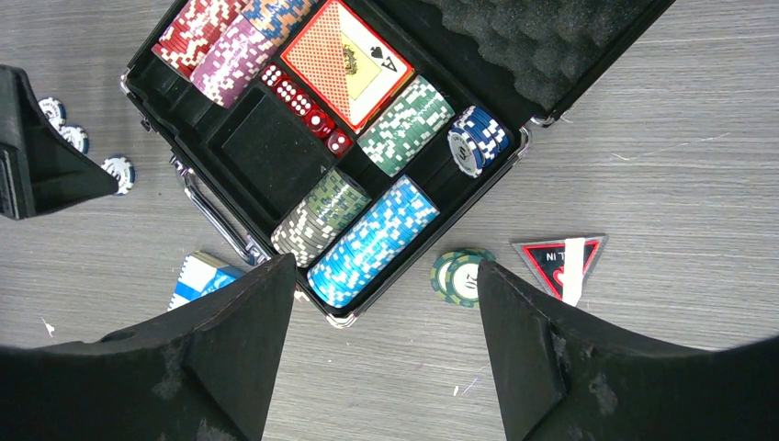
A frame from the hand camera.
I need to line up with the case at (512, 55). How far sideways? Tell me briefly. 80 mm to the right, approximately.
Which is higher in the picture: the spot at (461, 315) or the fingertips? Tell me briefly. The fingertips are higher in the picture.
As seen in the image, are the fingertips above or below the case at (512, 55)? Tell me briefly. In the image, the fingertips are below the case at (512, 55).
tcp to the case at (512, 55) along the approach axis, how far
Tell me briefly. Estimated 162 mm.
